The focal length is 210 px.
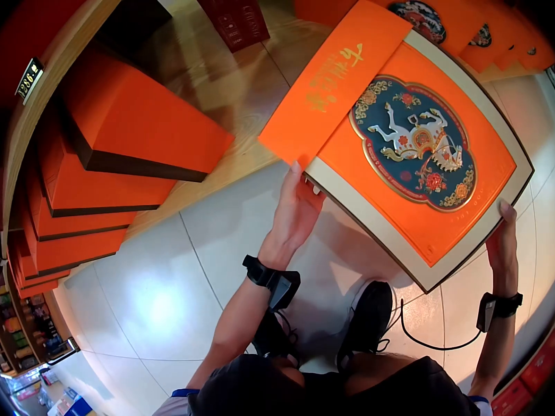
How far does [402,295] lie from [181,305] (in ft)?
2.18

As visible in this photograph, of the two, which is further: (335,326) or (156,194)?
(335,326)

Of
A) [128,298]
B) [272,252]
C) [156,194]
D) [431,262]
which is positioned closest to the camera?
[431,262]

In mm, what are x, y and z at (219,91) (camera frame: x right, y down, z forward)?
(-125, -258, 410)

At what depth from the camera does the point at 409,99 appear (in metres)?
0.20

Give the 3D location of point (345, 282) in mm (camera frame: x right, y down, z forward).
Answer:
(171, 185, 491)

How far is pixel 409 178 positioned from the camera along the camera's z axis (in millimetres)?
226

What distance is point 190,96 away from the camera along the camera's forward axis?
16.70 inches

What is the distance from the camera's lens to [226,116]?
41.2 centimetres

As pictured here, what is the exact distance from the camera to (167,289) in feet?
1.93

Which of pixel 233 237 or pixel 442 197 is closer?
pixel 442 197

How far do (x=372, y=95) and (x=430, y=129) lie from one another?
83mm

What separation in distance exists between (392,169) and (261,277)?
0.25 meters

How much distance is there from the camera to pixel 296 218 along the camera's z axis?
0.32m

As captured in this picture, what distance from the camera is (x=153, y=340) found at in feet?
2.07

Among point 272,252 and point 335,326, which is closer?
point 272,252

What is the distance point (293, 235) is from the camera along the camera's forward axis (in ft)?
1.09

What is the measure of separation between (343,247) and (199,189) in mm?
354

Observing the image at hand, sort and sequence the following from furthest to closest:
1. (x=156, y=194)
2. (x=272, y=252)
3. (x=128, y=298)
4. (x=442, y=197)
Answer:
(x=128, y=298) > (x=156, y=194) > (x=272, y=252) > (x=442, y=197)

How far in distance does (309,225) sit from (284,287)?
0.355 ft

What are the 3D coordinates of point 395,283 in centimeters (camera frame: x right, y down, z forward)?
(30.8, 19.3, 46.7)

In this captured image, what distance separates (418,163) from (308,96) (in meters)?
0.16

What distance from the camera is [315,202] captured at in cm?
35.8
